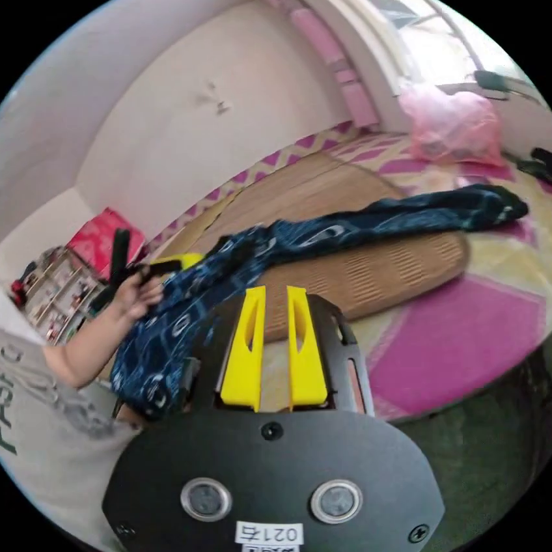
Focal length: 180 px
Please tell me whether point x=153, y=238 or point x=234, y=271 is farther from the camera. point x=153, y=238
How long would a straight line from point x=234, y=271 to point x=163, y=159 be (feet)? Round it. About 10 feet.
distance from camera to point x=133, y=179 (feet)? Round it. Looks like 8 feet.
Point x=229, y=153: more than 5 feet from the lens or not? Yes.
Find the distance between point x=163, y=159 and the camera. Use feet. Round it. About 8 feet from the camera.
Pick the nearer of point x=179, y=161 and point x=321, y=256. That would be point x=321, y=256.
